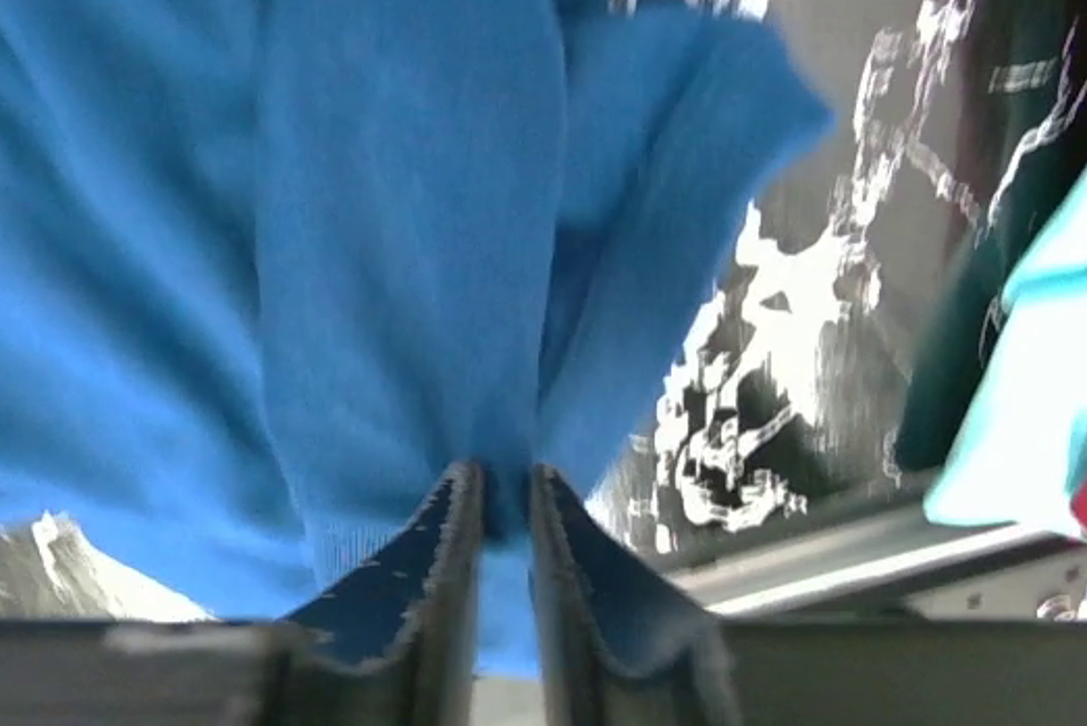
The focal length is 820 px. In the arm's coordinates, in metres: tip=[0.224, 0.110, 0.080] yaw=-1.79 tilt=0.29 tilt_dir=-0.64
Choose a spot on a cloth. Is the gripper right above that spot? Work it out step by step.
Cloth: at (1029, 439)
Where the gripper would land: (503, 483)
Offset right in the picture ≈ 0.167 m
Offset up in the picture ≈ -0.056 m, after correcting for the viewing angle (in raw pixels, the point is above the landing spot)
Picture right, in the arm's axes = (cos(yaw), sin(yaw)) = (cos(-1.79), sin(-1.79)) = (-0.217, -0.976)
Picture up, in the arm's axes = (-sin(yaw), cos(yaw)) = (0.976, -0.217)
Move = offset right × picture right + offset up × picture up = 0.167 × (-0.217, -0.976) + (-0.056) × (0.976, -0.217) = (-0.091, -0.151) m
Goal = tip + move = (0.224, 0.110) + (-0.091, -0.151) = (0.133, -0.041) m
Length of the move = √((-0.091)² + (-0.151)²) = 0.176 m
Lined up (within 0.02 m)? 0.176 ≥ 0.02, so no
